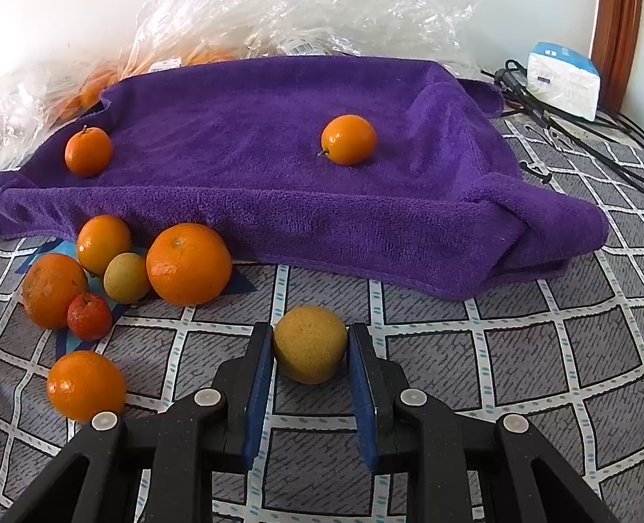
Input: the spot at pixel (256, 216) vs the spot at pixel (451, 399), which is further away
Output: spot at pixel (256, 216)
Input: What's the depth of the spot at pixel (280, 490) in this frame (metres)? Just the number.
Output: 0.097
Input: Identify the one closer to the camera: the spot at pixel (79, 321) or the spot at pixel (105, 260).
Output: spot at pixel (79, 321)
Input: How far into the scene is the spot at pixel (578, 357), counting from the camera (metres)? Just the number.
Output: 0.114
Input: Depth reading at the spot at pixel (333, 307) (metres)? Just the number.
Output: 0.147
